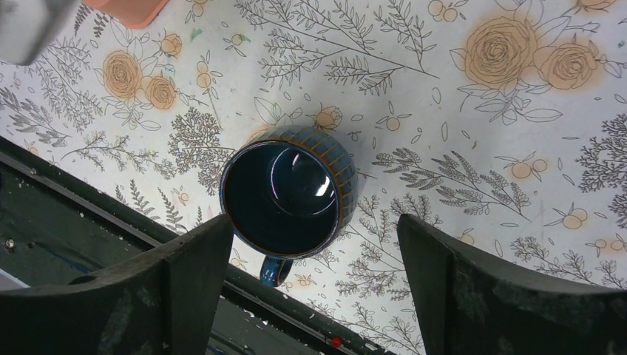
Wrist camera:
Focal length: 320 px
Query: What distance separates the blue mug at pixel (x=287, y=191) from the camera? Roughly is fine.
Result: Roughly 250 millimetres.
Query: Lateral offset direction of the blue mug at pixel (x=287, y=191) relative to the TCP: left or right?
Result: Left.
